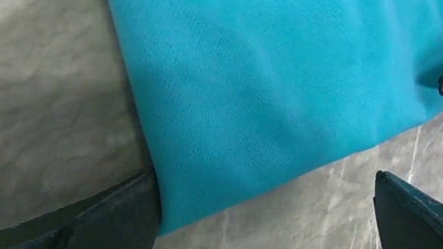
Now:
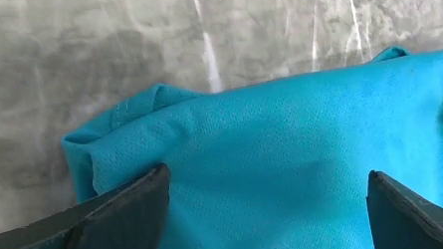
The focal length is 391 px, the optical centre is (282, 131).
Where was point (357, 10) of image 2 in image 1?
out of view
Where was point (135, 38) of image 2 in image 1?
out of view
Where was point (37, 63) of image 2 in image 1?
out of view
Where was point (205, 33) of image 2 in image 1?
out of view
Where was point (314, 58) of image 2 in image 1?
out of view
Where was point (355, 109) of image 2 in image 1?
out of view
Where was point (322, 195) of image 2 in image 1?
out of view
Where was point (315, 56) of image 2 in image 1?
out of view
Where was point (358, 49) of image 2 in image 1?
out of view
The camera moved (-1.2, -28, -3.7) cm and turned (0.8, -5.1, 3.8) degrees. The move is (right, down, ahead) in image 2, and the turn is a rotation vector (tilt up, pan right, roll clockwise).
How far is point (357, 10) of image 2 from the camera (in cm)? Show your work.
In image 1: out of view, so can't triangulate
Depth by eye ≈ 22.9 cm
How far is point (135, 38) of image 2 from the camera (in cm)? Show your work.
In image 1: out of view, so can't triangulate
Depth by eye ≈ 15.2 cm
